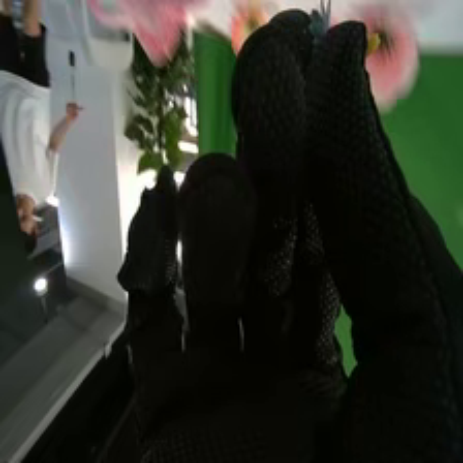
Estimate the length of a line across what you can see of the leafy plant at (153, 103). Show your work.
Real size ~ 59.4 cm
Edge pixels: (133, 101), (183, 106)
Size in pixels = sqrt((183 - 133)**2 + (106 - 101)**2) = 50 px
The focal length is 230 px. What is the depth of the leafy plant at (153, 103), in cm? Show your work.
Distance = focal length * real size / size in pixels = 230 * 59.4 / 50 = 273.2 cm
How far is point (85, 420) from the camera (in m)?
2.551
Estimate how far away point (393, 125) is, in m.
1.002
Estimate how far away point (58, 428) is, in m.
2.300
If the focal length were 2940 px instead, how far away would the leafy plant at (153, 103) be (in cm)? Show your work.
Distance = focal length * real size / size in pixels = 2940 * 59.4 / 50 = 3492.7 cm
